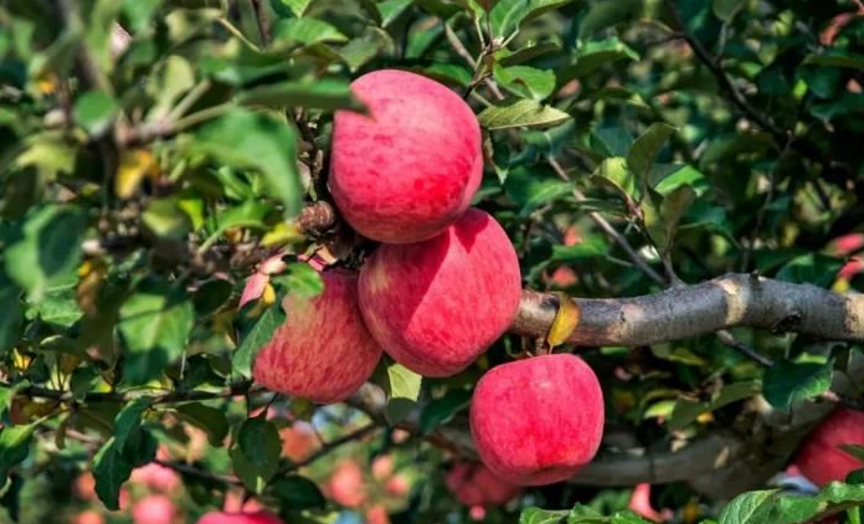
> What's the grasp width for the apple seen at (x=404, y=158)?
8.2 cm
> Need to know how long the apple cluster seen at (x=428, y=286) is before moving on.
22.3 cm
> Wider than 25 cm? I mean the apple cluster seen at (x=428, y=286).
Nope
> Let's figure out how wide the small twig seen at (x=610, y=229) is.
0.6 cm
